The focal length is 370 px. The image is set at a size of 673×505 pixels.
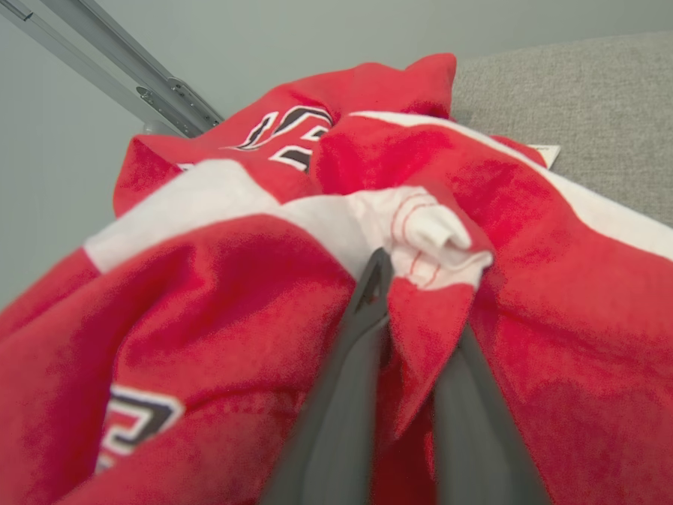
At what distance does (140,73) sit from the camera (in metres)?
0.608

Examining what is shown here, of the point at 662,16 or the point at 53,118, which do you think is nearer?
the point at 662,16

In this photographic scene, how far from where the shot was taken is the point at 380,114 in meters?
0.133

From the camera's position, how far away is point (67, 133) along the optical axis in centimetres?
53.0

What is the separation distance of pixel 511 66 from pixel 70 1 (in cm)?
63.1

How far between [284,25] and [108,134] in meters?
0.302

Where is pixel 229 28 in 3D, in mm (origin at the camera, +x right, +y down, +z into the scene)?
(-152, -319, 531)

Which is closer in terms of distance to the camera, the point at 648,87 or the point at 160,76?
the point at 648,87

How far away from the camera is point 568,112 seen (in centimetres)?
14.9

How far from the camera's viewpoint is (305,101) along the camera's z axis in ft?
0.527

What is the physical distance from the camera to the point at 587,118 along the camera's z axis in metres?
0.143

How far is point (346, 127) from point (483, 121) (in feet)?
0.273

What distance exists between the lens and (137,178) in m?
0.162

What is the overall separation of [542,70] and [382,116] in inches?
4.24

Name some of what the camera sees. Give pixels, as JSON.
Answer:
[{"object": "garment", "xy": [587, 319]}]

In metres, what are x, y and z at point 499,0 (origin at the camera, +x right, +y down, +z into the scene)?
(0.181, -0.285, 0.374)

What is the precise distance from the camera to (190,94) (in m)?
0.665

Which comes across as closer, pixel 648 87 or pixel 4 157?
pixel 648 87
